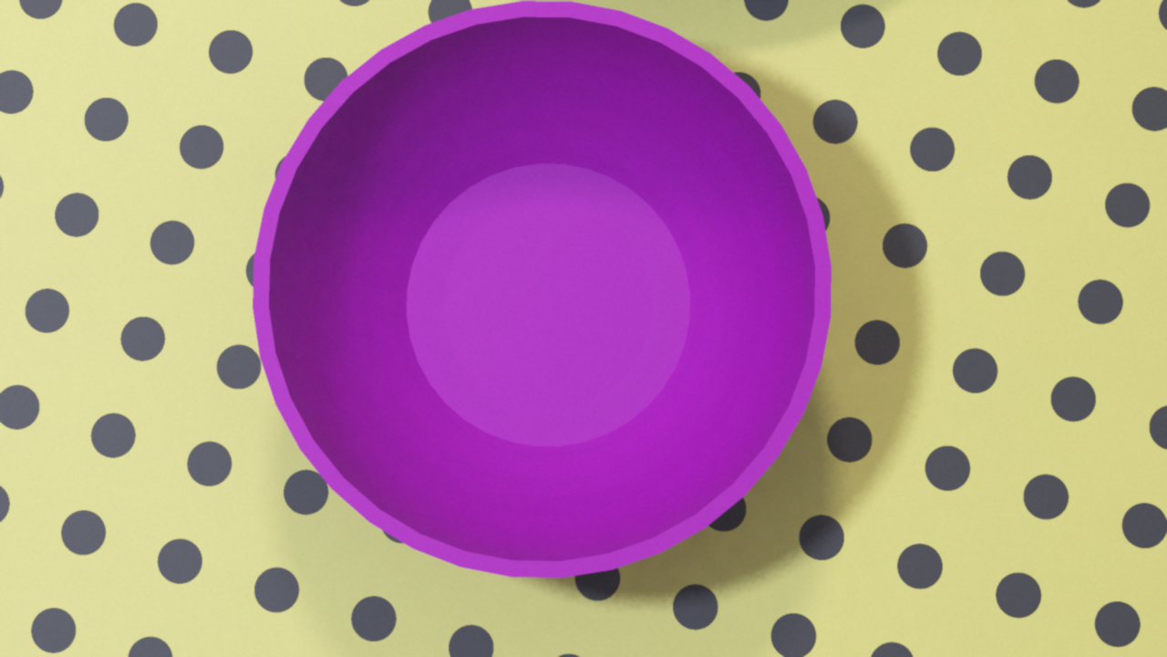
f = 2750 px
- the point at (335, 152) range from camera: 517 mm
- the point at (273, 205) range from camera: 506 mm
- the bowl at (542, 289) range from camera: 539 mm
- the point at (500, 495) range from camera: 526 mm
- the point at (627, 195) range from camera: 540 mm
- the point at (500, 483) range from camera: 528 mm
- sensor-to-point at (434, 353) distance: 539 mm
- estimated depth of the point at (771, 161): 510 mm
